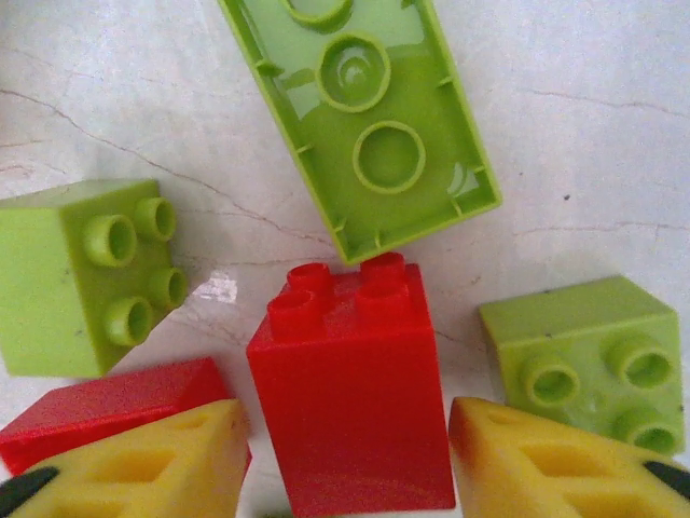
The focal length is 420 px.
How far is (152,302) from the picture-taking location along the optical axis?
0.296 ft

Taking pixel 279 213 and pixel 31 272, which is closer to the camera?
pixel 31 272

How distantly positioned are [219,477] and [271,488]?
0.054 m

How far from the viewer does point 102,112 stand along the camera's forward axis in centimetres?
9.2

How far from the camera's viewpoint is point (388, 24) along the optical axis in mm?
77

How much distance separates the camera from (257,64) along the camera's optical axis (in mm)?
72

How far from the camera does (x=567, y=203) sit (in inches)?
3.45

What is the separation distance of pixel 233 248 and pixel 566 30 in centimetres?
8.1

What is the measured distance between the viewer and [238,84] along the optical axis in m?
0.087

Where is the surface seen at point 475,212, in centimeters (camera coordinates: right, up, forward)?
(2.4, 0.9, 7.6)

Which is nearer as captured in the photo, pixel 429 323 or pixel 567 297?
pixel 429 323

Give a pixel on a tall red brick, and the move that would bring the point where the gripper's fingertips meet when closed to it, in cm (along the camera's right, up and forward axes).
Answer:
[350,378], offset (0.0, 1.5, -2.0)

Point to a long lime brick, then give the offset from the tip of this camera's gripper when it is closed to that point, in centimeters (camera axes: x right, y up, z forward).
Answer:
(367, 119), offset (0.4, 6.1, -1.4)

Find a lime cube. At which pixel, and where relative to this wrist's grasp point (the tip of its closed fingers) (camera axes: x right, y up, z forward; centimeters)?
(86, 275), offset (-4.5, 3.2, -2.1)

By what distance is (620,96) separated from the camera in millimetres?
80

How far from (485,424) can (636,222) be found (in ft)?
0.174

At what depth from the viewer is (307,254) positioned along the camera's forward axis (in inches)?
3.83

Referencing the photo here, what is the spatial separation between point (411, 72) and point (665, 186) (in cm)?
5.7

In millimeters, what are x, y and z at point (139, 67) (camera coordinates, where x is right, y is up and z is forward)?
(-42, 40, 88)

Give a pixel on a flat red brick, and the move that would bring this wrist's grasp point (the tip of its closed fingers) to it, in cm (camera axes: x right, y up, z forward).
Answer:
(108, 405), offset (-5.5, 0.2, 0.4)
